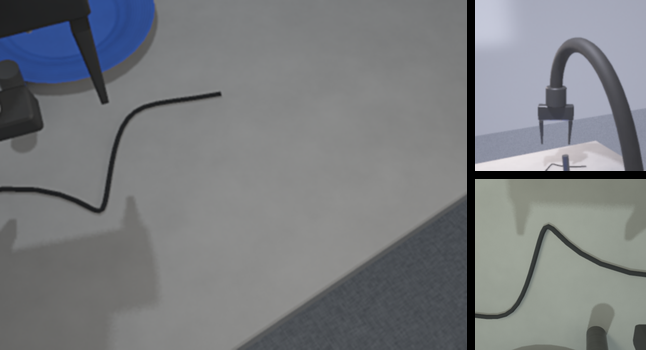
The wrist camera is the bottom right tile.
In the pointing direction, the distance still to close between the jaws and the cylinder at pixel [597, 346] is 0.051 m.
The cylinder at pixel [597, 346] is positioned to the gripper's right.
